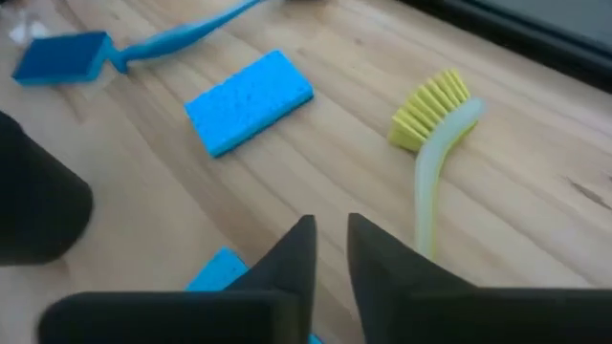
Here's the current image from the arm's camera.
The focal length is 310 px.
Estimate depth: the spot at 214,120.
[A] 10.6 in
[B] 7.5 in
A
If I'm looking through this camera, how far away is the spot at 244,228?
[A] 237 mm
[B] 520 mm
A
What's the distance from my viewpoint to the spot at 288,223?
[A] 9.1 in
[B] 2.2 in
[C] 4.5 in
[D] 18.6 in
A
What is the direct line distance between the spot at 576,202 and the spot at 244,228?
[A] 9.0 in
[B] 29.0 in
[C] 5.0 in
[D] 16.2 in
A
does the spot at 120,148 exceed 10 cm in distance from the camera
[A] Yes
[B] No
A
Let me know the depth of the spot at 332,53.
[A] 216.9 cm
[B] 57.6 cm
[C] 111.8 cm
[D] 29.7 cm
D
